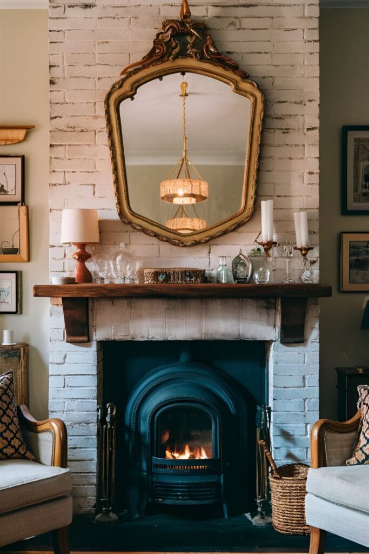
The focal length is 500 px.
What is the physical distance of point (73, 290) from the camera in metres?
2.59

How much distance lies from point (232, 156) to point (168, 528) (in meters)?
2.01

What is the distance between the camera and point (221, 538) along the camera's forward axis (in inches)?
97.0

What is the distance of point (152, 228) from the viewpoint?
2.81m

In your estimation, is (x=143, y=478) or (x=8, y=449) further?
(x=143, y=478)

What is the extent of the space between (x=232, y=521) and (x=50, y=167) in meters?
2.15

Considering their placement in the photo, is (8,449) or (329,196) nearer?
(8,449)

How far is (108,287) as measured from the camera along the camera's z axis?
2578 millimetres

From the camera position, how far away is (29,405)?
3.22 metres

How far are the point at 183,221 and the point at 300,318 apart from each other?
840mm

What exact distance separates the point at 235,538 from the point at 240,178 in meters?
1.87

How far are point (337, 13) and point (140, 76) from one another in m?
1.40

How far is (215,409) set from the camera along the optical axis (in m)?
2.73

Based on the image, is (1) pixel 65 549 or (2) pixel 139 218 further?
(2) pixel 139 218

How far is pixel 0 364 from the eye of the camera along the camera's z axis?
3111mm

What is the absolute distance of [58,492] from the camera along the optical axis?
215 cm

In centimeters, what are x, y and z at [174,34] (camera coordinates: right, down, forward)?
(-6, -133, 276)

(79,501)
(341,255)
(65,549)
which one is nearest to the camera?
(65,549)

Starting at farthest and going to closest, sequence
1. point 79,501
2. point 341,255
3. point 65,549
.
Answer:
point 341,255 > point 79,501 > point 65,549

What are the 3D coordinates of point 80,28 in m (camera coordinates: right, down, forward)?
(-0.58, -1.37, 2.78)

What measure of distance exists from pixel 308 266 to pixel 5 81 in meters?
2.25

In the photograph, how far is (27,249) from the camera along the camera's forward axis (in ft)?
10.6

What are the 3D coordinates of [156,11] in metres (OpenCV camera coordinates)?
(-0.15, -1.47, 2.78)
